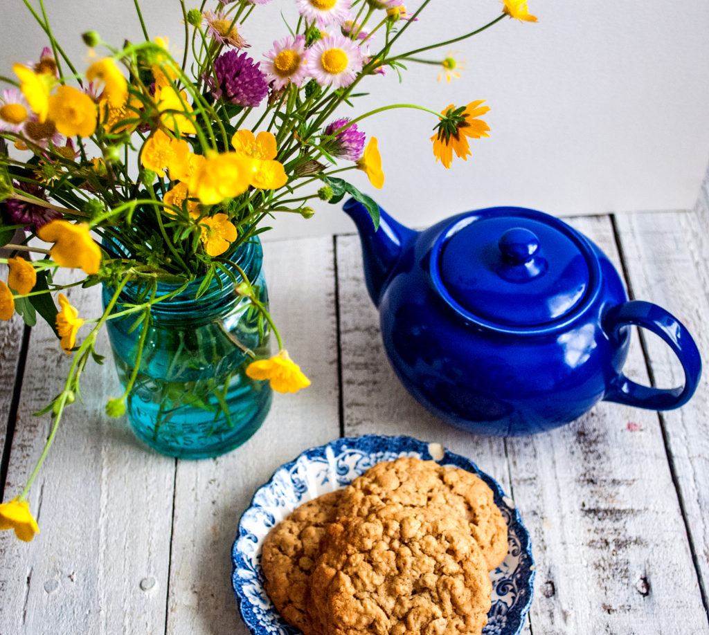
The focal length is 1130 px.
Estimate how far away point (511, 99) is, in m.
0.765
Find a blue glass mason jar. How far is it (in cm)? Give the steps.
Pixel: (194, 362)
Edge pixels: (177, 456), (245, 243)
Span in the image = sqrt((245 - 177)**2 + (456 - 243)**2) = 224 px
Actual span ~ 12.8 cm
Distance = focal length * actual span / span in the image = 1130 * 12.8 / 224 = 64.6 cm
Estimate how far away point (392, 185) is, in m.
0.817
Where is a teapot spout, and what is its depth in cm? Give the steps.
Pixel: (378, 245)
Edge pixels: (358, 201), (378, 306)
Span in the image = sqrt((378 - 358)**2 + (306 - 201)**2) = 107 px
Actual span ~ 6.6 cm
Distance = focal length * actual span / span in the image = 1130 * 6.6 / 107 = 69.7 cm
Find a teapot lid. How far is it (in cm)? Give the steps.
Pixel: (513, 268)
Edge pixels: (431, 259), (598, 275)
Span in the image = sqrt((598 - 431)**2 + (275 - 259)**2) = 168 px
Actual span ~ 9.7 cm
Distance = focal length * actual span / span in the image = 1130 * 9.7 / 168 = 65.2 cm
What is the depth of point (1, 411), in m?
0.749
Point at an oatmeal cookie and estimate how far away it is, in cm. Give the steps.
Pixel: (431, 494)
Edge pixels: (355, 479), (504, 521)
Span in the image = sqrt((504 - 355)**2 + (521 - 479)**2) = 155 px
Actual span ~ 8.9 cm
Distance = focal length * actual span / span in the image = 1130 * 8.9 / 155 = 64.9 cm
